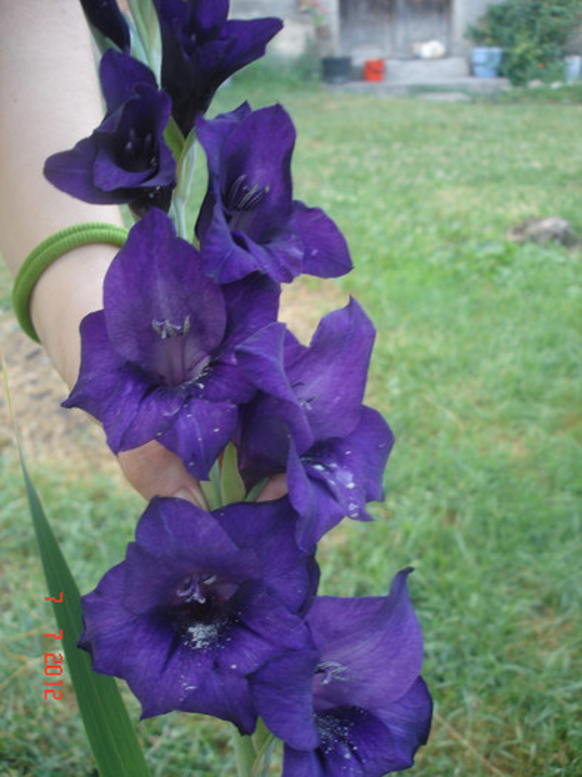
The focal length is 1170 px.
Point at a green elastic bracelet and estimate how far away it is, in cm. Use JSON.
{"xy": [51, 256], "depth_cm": 57.5}
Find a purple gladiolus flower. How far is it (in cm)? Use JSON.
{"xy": [168, 348], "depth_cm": 44.1}
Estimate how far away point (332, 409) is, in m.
0.45
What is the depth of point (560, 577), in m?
0.86
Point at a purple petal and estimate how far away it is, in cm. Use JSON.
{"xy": [162, 302], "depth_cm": 42.9}
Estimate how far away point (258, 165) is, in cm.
43.9
